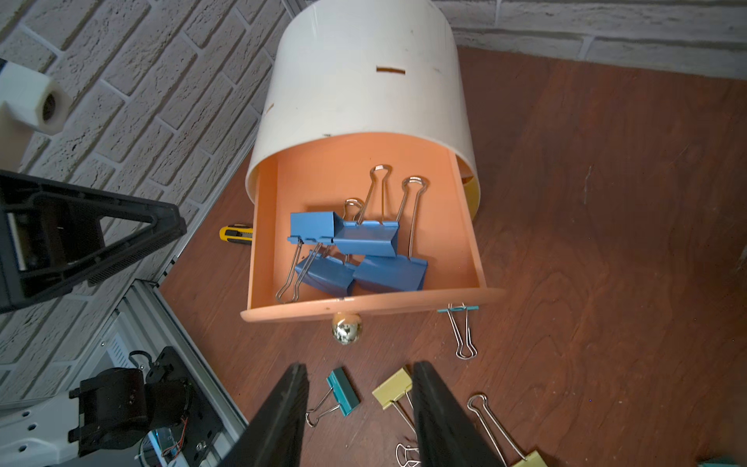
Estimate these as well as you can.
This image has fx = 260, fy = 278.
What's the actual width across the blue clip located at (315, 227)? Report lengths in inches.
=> 1.0
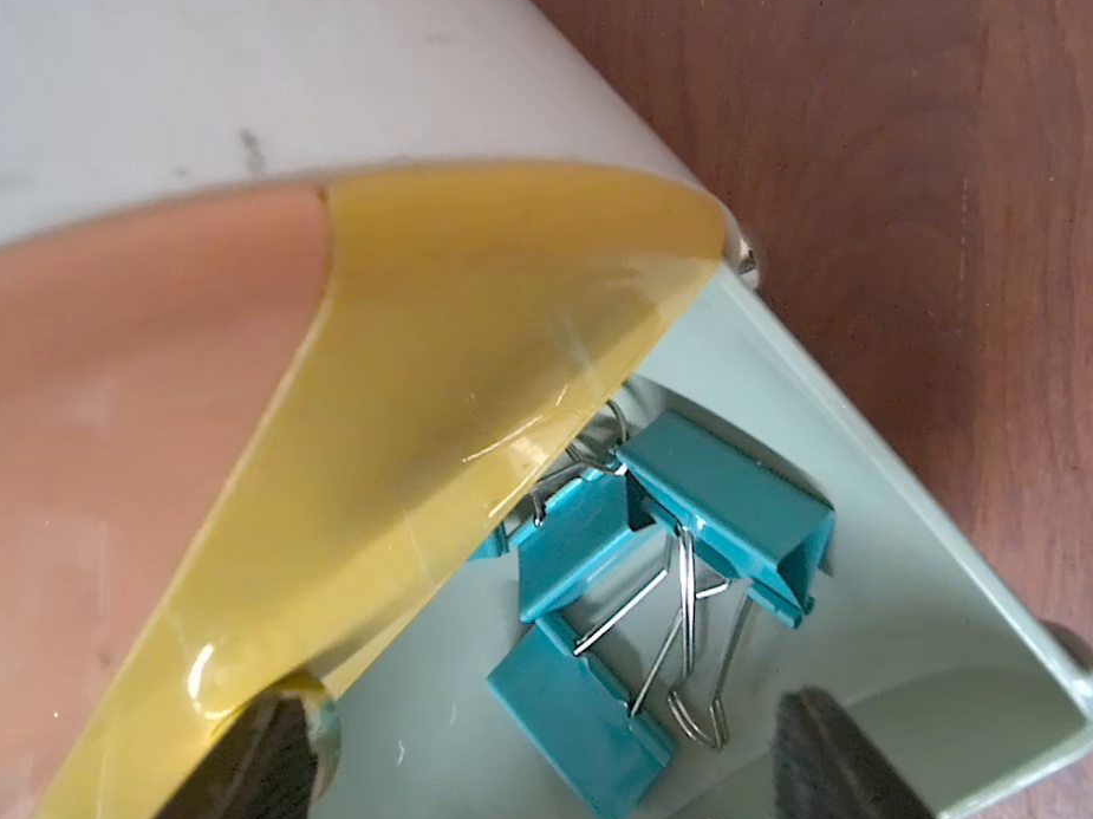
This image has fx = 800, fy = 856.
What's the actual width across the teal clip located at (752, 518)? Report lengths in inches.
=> 1.0
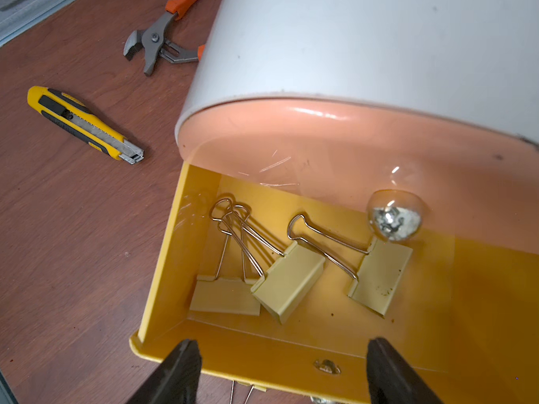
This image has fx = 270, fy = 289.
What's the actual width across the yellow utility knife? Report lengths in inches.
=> 1.2
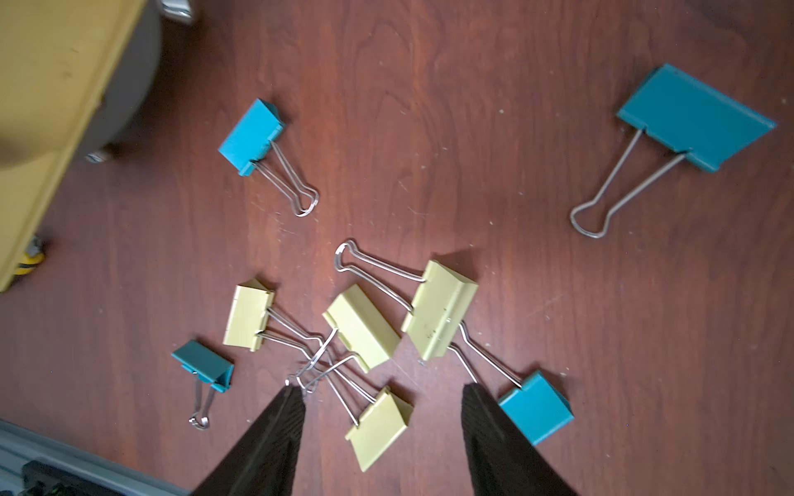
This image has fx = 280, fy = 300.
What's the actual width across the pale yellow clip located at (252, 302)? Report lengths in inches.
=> 1.1
